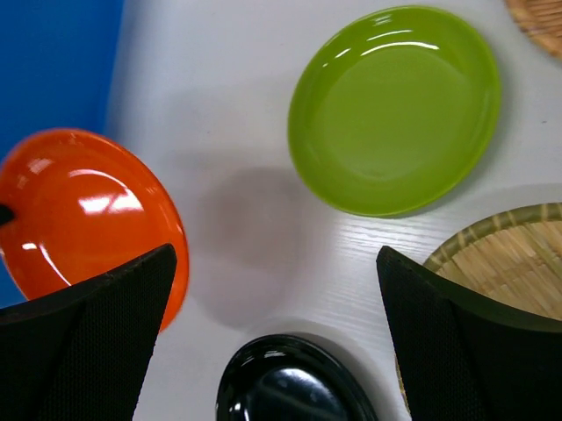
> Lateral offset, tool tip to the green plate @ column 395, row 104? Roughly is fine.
82 mm to the right
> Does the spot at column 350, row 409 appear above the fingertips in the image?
no
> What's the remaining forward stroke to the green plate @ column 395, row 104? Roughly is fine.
137 mm
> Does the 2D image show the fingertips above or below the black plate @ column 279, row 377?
above
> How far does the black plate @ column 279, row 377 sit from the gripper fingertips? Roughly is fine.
173 mm
